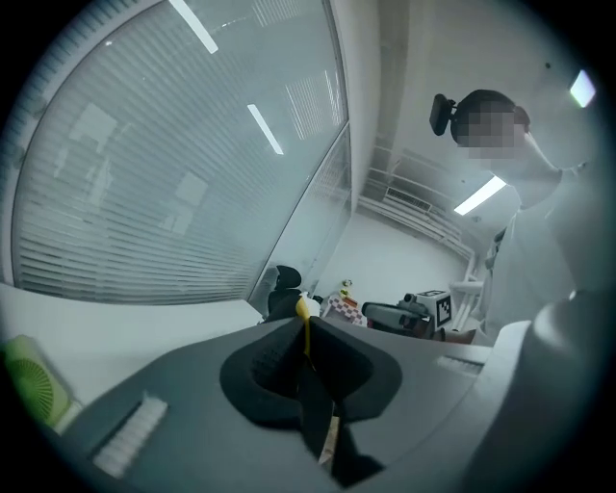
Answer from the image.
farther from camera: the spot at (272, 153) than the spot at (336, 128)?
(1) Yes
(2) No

2

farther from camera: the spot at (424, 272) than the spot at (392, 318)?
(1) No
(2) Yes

2

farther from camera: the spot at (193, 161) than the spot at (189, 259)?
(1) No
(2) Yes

1

